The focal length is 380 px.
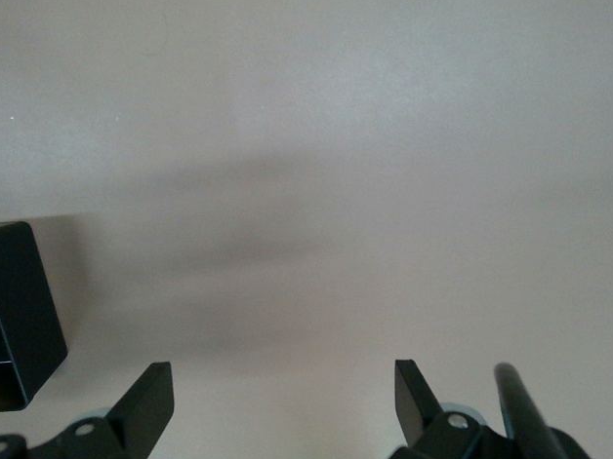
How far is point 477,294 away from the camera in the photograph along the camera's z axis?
54.0cm

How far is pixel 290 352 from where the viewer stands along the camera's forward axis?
572 millimetres

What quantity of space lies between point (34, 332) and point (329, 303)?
0.405 metres

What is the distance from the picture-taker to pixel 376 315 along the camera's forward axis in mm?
552

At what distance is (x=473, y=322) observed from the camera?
1.813 feet

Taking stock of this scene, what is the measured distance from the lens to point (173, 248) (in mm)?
532

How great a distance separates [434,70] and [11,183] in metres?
0.578

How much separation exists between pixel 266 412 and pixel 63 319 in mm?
343

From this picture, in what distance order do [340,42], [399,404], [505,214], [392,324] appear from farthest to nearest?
1. [392,324]
2. [505,214]
3. [340,42]
4. [399,404]

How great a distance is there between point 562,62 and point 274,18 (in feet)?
1.167

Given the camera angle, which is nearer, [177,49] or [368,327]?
[177,49]

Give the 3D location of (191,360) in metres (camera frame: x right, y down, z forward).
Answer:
(-0.176, 0.201, 0.579)

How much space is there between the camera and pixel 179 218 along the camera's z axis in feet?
1.706

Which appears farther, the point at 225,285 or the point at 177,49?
the point at 225,285

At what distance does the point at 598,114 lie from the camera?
1.546 feet

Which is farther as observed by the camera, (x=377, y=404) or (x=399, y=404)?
(x=377, y=404)

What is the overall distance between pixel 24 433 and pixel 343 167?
0.673m

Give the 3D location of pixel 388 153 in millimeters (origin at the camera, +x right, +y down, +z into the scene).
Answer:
(106, -99, 491)

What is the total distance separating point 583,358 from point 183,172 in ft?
2.121

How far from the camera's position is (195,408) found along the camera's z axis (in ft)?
1.982

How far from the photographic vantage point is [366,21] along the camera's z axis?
45.0 cm

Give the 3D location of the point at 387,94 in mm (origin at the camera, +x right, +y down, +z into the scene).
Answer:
(101, -170, 471)

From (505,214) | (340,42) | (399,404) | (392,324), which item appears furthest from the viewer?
(392,324)
